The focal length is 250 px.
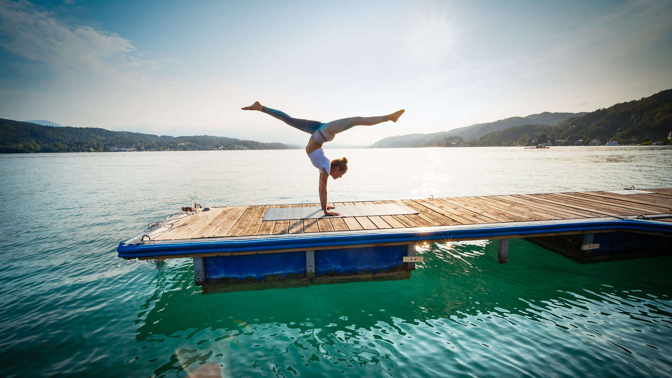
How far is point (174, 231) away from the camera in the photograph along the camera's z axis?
5.73 meters

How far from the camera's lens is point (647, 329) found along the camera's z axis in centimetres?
465

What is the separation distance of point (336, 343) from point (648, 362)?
4.98 m

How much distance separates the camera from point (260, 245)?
5.16 meters

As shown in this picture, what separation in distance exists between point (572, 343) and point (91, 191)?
28.7 metres

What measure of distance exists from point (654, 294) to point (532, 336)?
3.92m

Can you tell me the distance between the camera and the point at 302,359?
4219 millimetres

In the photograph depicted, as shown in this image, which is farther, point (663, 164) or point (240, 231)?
point (663, 164)

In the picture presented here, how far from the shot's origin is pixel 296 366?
13.4 ft

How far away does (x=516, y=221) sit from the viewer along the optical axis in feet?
21.1

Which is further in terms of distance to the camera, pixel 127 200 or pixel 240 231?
pixel 127 200

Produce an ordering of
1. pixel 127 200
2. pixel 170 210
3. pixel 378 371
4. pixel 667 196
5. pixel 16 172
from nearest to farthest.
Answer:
pixel 378 371, pixel 667 196, pixel 170 210, pixel 127 200, pixel 16 172

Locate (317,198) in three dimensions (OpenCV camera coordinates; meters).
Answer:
(-1.31, 0.65, 17.50)

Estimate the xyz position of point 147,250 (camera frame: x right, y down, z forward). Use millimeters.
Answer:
(-3672, 1188, 4848)

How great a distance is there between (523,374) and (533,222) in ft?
12.5

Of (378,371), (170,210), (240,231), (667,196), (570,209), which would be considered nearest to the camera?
(378,371)

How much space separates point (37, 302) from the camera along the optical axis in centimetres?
578

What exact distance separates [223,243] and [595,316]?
303 inches

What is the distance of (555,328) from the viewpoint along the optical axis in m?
4.79

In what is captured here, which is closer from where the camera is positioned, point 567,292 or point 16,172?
point 567,292

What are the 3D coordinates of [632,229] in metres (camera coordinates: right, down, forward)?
(7.67, 1.05, 6.44)

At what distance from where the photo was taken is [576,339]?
14.7 ft

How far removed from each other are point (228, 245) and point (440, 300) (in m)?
4.88
